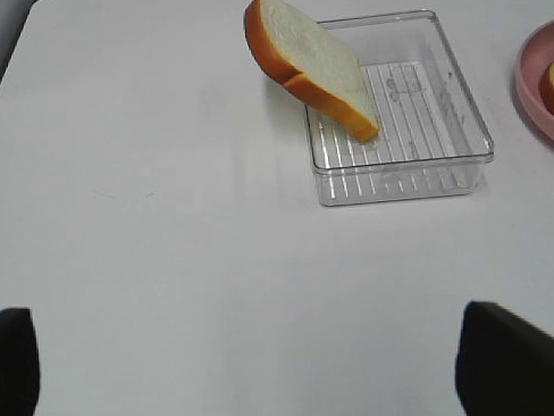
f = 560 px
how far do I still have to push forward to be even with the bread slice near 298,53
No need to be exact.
35 centimeters in the pointing direction.
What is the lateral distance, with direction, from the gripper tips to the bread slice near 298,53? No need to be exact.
About 5 centimeters to the right, I think.
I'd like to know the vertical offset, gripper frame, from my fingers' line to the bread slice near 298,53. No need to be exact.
Move 2 centimeters up.
